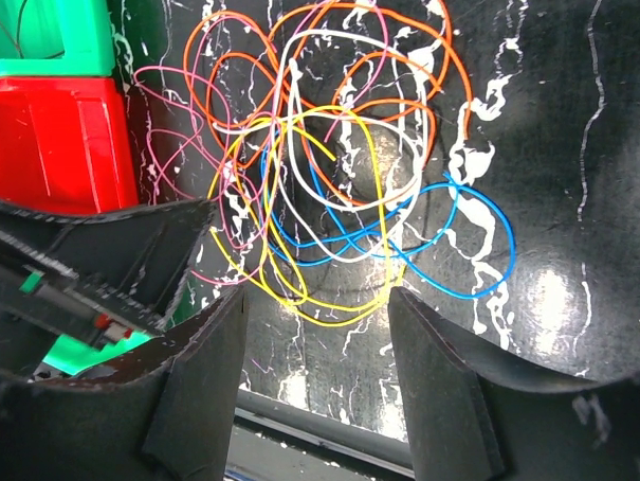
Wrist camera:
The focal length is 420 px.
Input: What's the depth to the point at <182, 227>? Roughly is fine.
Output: around 23 centimetres
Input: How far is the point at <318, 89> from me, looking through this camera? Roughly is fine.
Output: around 26 centimetres
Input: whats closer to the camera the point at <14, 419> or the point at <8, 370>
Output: the point at <14, 419>
